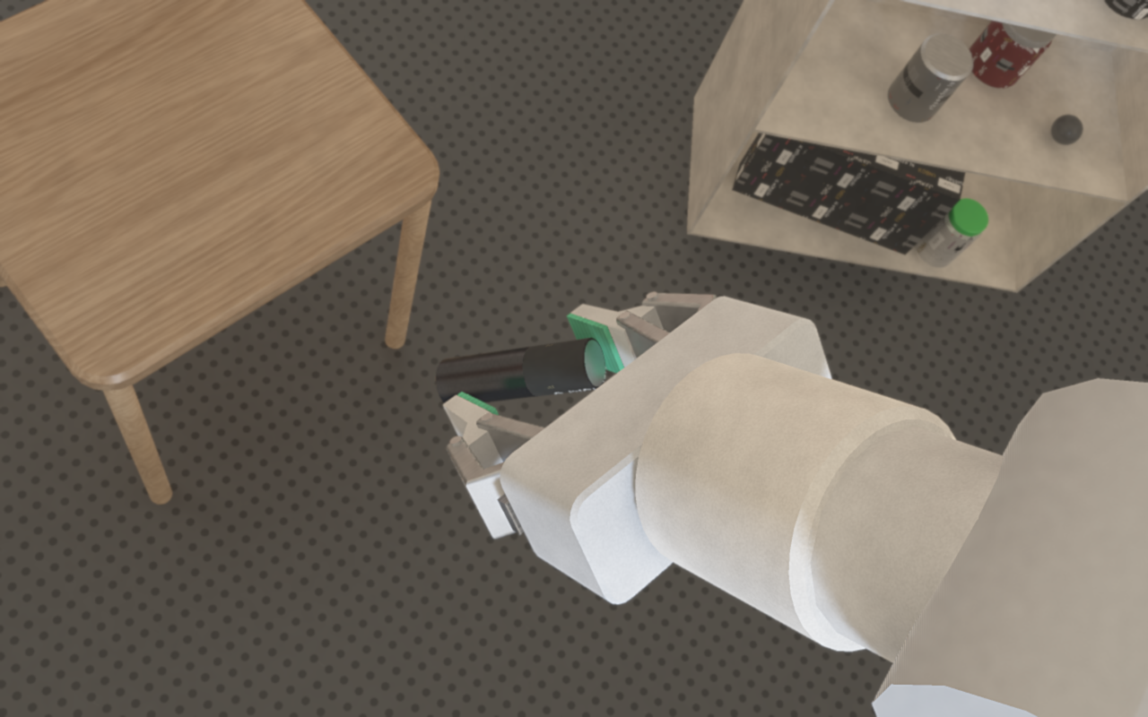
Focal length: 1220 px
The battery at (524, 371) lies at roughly 19.4 inches from the camera.
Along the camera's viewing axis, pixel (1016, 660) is 10.1 inches out.
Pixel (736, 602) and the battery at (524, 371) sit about 50.1 inches from each other.
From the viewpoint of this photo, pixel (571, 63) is 78.0 inches away.
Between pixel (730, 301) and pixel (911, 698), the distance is 7.7 inches.
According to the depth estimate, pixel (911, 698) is 10.9 inches from the camera.
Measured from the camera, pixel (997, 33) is 65.6 inches away.
